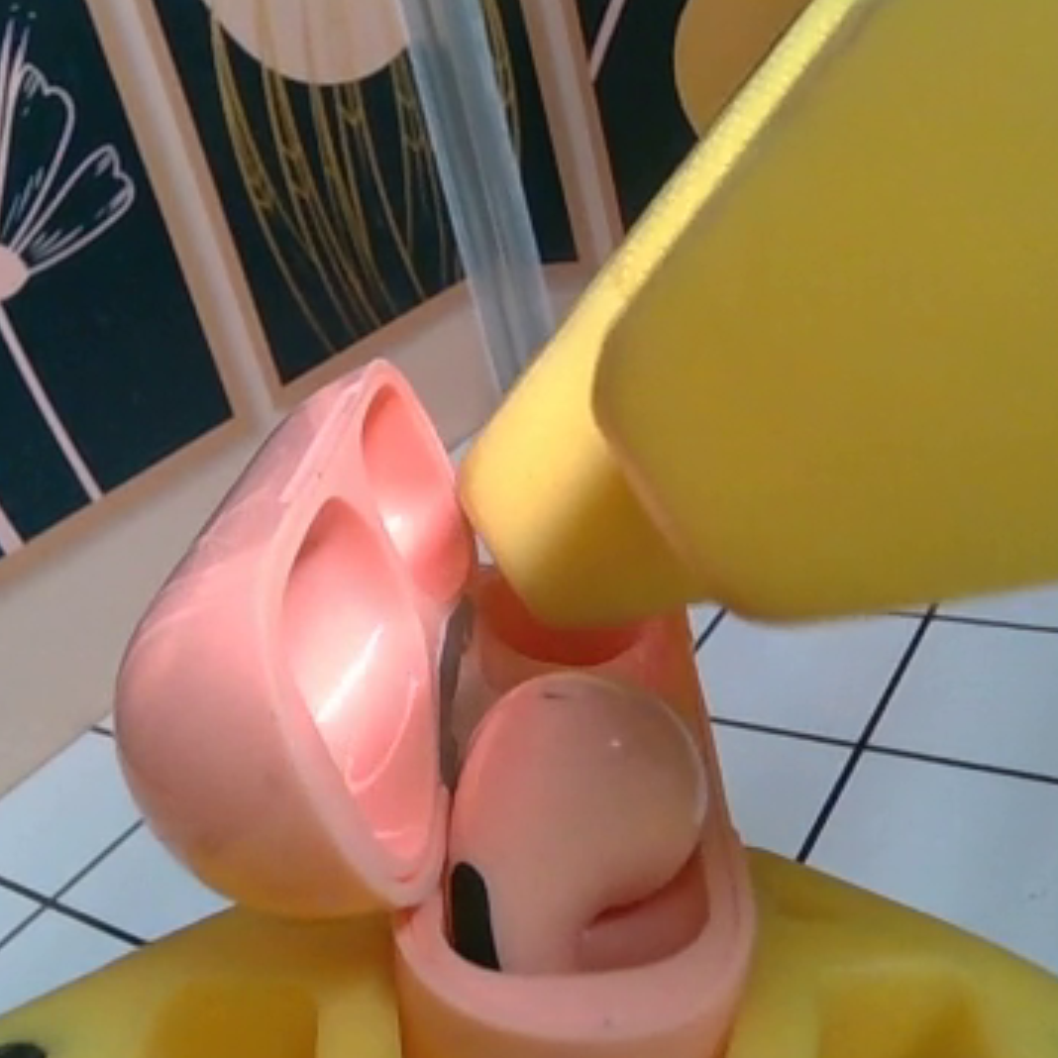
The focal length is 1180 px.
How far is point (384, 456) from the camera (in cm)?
9.9
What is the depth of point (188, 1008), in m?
0.067
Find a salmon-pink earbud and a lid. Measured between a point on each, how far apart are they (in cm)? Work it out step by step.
Salmon-pink earbud: at (581, 797), depth ≈ 6.9 cm
Lid: at (277, 690), depth ≈ 5.8 cm
Difference across the image ≈ 1.7 cm
Depth difference = 6.9 − 5.8 = 1.1 cm
Total distance = √(difference across the image² + depth difference²) = √(1.7² + 1.1²) = 2.0 cm
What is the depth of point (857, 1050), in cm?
6.9
